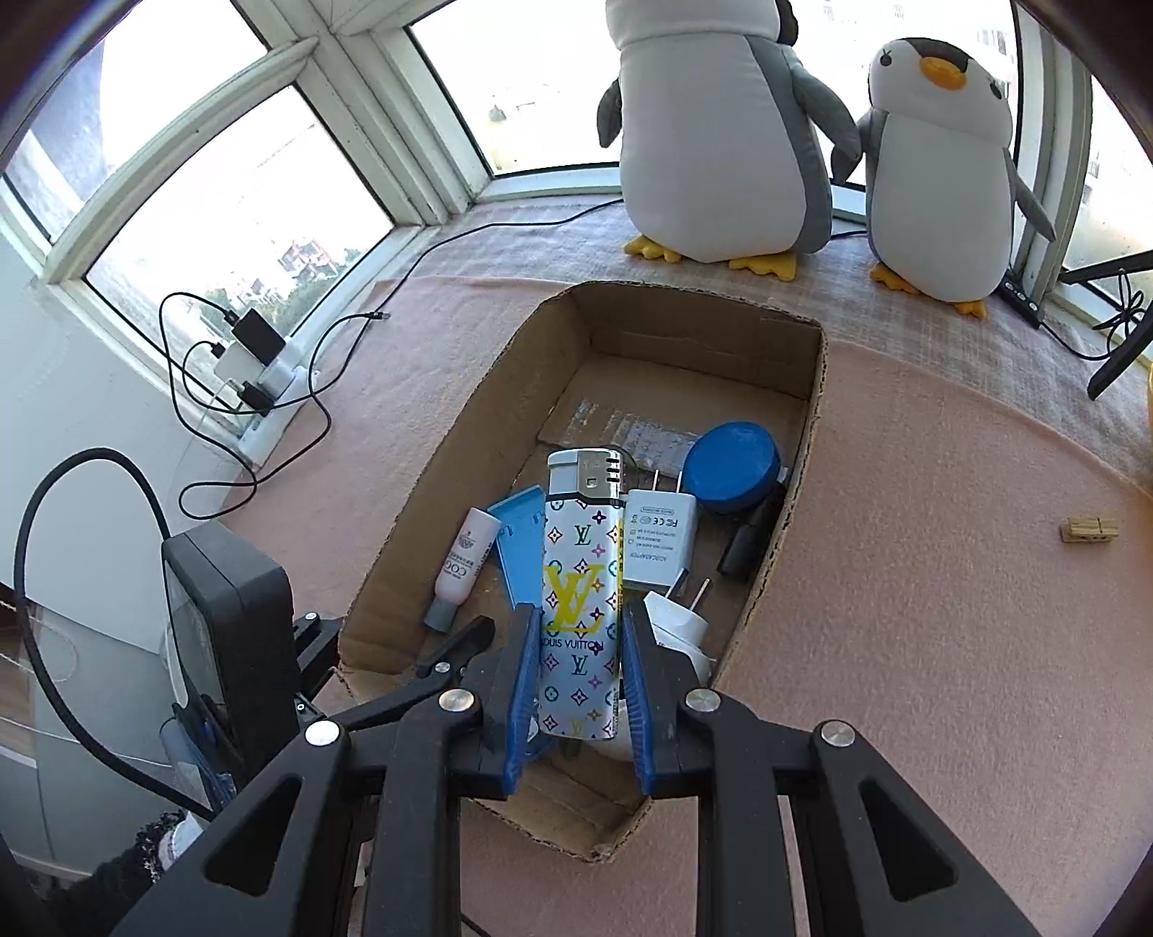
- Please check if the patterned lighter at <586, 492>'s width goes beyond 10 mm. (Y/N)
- Y.
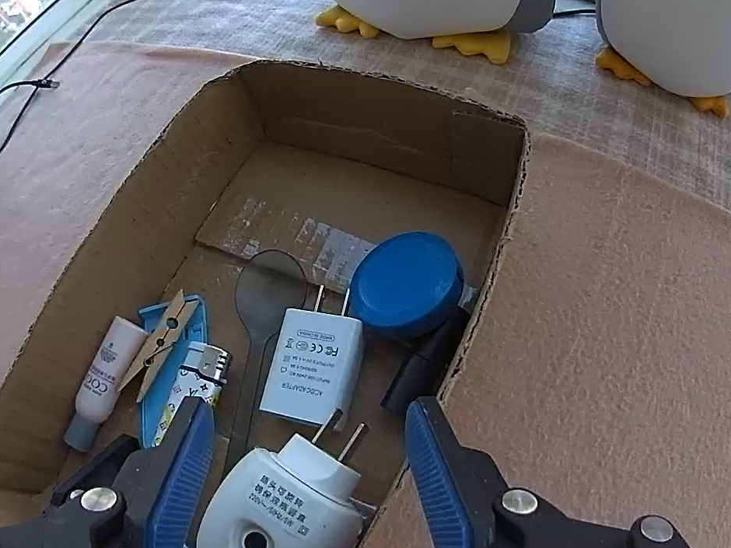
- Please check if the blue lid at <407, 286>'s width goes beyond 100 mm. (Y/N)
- N.
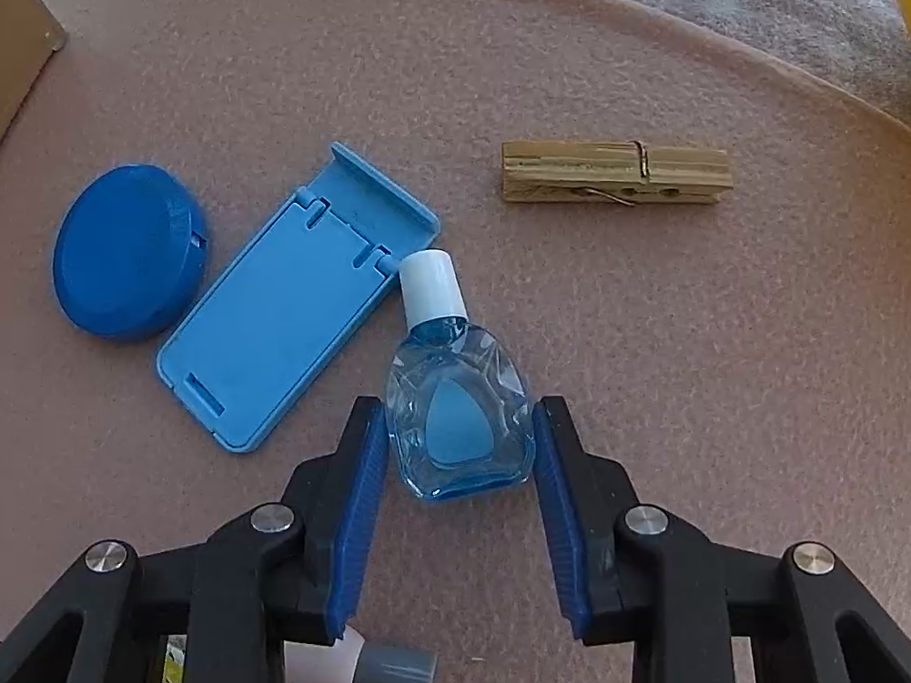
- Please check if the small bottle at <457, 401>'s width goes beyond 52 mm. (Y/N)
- N.
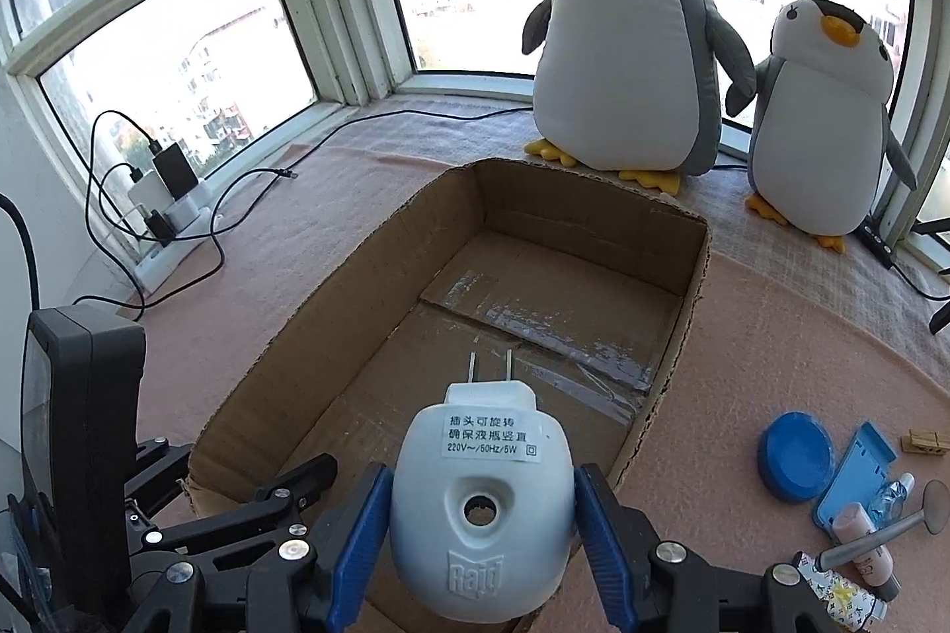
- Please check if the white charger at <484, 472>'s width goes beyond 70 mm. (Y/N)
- N.
